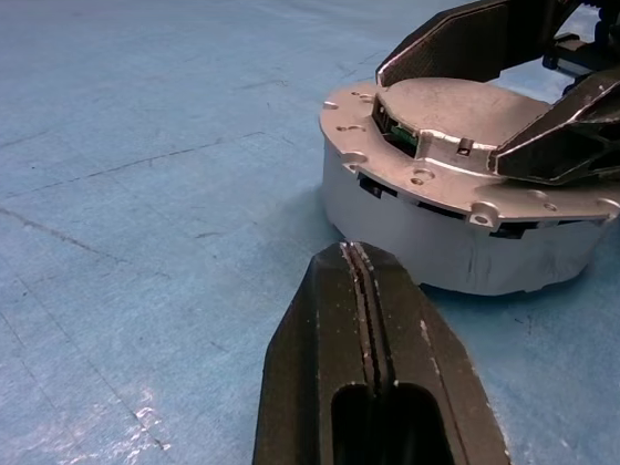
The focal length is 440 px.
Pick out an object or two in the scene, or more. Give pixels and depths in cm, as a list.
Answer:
- motor housing (455,245): 11.8 cm

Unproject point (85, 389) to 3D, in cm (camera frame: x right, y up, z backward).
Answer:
(-5.2, -3.7, -10.2)

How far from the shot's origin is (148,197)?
161mm

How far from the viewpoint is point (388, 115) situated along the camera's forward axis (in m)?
0.134

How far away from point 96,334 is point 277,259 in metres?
0.055

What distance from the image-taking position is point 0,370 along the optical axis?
0.342 ft

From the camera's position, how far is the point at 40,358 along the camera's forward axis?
107mm

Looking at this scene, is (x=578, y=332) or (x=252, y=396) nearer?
(x=252, y=396)

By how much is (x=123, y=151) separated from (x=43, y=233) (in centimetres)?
5.6

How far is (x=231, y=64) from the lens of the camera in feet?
0.915

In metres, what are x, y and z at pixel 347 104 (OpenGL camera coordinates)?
(0.013, 0.044, -0.151)

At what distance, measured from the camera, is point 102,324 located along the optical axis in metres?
0.116

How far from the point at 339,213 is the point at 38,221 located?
10.1 centimetres

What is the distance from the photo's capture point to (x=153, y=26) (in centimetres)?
34.0

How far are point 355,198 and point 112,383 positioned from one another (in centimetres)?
8.0

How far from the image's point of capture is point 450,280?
0.126 metres

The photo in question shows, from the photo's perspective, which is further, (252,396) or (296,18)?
(296,18)

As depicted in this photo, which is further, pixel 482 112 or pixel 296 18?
pixel 296 18
